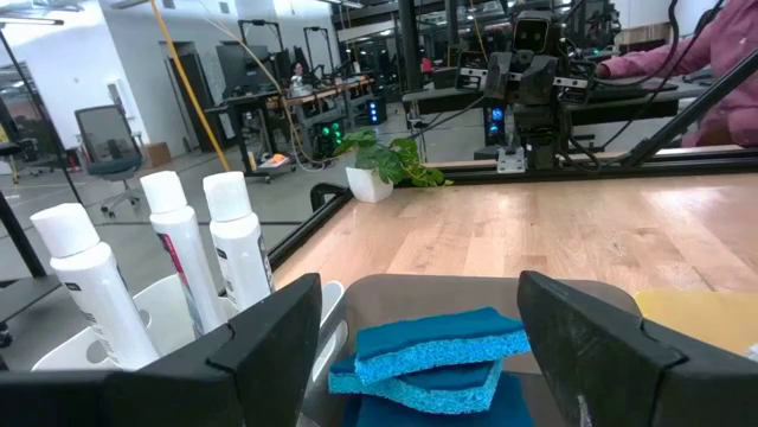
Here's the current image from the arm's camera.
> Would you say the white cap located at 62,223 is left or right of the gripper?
left
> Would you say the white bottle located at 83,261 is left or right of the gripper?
left
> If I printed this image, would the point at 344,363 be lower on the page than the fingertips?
yes
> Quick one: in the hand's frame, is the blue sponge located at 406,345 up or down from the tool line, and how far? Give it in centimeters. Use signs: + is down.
9.8
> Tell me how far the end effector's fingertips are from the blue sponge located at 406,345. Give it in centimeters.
13.7
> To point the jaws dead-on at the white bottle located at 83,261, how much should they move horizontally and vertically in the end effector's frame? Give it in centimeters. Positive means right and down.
-19.6, 5.1
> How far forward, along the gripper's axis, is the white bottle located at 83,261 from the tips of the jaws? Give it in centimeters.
11.5
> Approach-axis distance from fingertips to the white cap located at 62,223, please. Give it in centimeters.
12.2
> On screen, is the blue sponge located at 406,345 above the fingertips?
no
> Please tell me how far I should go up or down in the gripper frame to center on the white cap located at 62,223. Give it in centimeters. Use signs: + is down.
2.8
